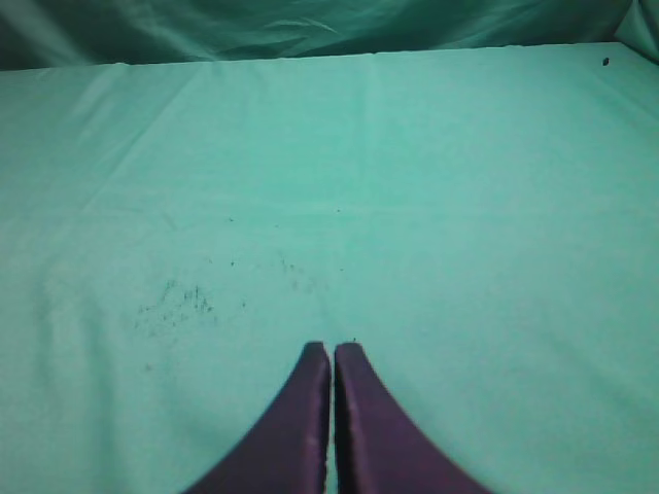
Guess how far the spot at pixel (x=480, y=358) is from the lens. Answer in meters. ~0.279m.
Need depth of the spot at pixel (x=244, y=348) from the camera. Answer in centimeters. ~30.3cm.
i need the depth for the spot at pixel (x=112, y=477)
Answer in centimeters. ~25.0cm.
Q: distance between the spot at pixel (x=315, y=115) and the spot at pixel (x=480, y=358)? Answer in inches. ~13.2in.
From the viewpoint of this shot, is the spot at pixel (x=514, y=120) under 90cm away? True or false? True.
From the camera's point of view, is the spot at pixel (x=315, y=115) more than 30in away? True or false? False.
